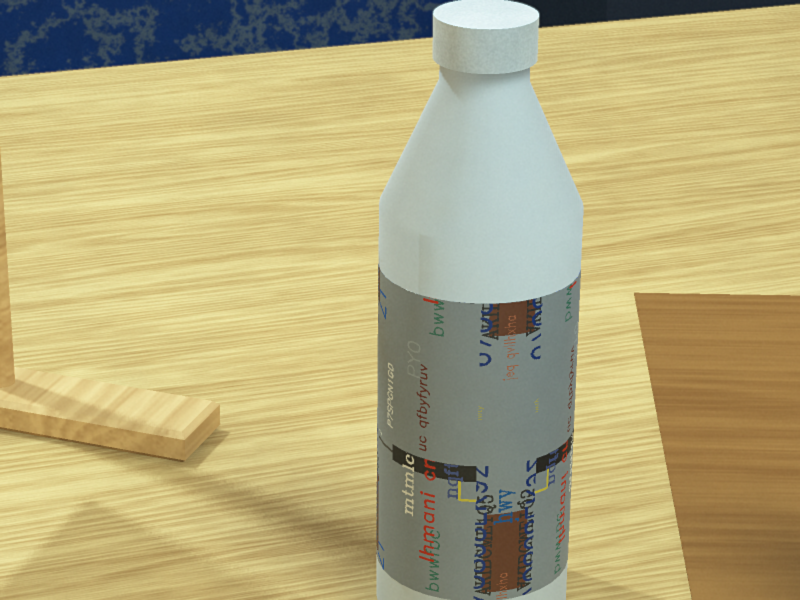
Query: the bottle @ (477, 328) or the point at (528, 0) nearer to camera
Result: The bottle @ (477, 328).
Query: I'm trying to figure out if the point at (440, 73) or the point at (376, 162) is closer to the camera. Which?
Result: The point at (440, 73).
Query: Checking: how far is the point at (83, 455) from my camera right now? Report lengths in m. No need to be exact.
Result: 0.81 meters.
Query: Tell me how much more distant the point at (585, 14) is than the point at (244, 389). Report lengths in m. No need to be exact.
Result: 1.97 meters.
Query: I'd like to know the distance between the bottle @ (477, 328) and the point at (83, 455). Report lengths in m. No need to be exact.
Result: 0.21 meters.
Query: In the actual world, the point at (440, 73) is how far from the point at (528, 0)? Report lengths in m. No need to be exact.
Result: 2.38 meters.
